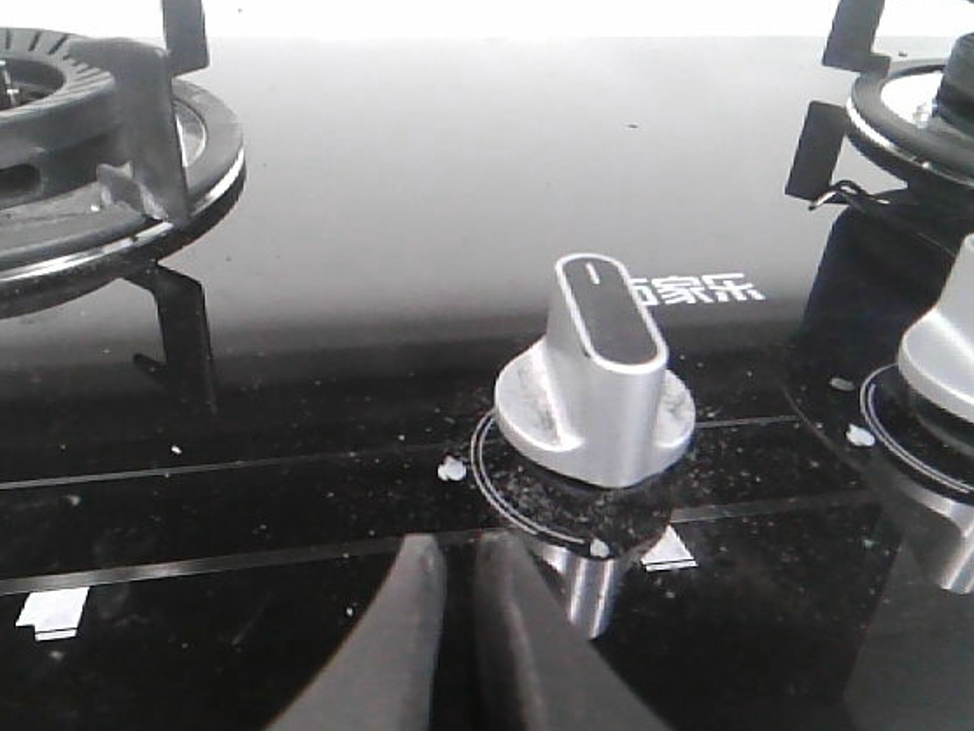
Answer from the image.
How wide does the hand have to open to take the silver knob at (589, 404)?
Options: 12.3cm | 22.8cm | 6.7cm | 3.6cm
3.6cm
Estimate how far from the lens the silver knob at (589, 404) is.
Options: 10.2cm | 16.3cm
16.3cm
